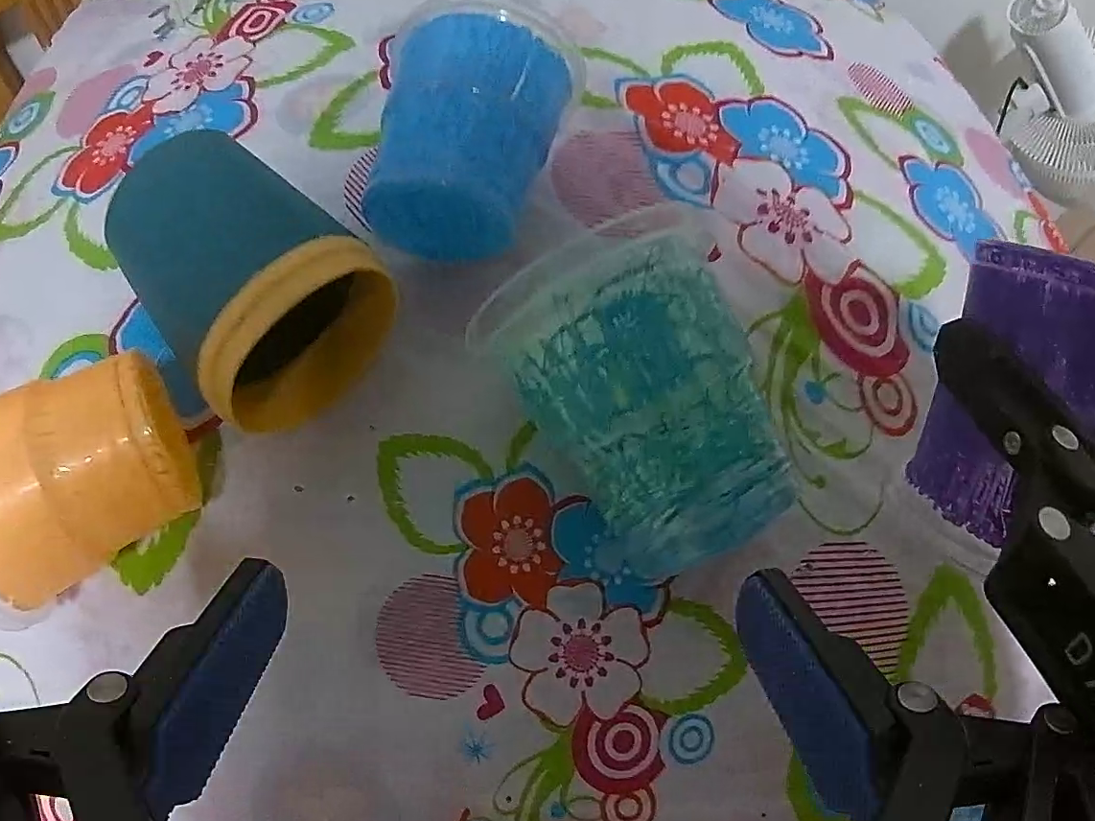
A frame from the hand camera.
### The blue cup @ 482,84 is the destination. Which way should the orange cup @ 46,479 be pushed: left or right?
right

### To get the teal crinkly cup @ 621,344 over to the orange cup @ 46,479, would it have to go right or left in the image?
left

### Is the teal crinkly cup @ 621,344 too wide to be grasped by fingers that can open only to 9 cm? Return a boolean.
false

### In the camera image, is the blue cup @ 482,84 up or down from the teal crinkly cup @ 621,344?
up

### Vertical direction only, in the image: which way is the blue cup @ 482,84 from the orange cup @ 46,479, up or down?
up

